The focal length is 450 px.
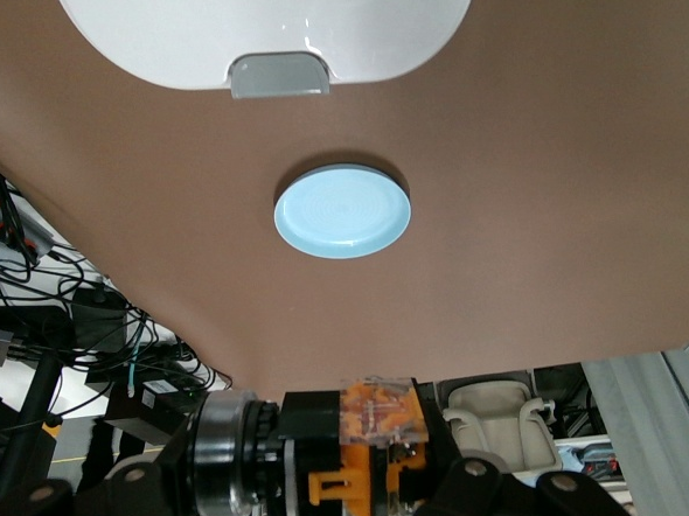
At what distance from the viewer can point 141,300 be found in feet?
2.686

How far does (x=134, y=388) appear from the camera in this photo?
1041 mm

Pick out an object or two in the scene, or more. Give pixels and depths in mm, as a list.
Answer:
- blue plate [343,210]: 643 mm
- box [262,19]: 263 mm

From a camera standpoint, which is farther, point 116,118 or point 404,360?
point 404,360

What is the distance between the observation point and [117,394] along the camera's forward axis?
3.421 ft

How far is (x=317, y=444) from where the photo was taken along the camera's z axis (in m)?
0.113

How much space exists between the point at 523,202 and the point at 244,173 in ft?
1.295

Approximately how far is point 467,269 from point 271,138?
0.430 meters

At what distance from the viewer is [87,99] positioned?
47.7cm

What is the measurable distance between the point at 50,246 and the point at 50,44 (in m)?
0.349

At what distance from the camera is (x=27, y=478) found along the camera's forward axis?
2.665ft

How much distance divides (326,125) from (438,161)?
0.154 metres

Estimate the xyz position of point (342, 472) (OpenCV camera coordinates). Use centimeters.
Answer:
(0.0, 5.4, 11.3)

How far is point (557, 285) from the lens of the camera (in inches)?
33.72

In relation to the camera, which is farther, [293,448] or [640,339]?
[640,339]

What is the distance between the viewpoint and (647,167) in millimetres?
605

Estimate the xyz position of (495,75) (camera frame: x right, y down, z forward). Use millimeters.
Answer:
(161, -195, 478)

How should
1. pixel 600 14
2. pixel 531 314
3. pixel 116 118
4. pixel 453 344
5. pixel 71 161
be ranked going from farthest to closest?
pixel 453 344
pixel 531 314
pixel 71 161
pixel 116 118
pixel 600 14
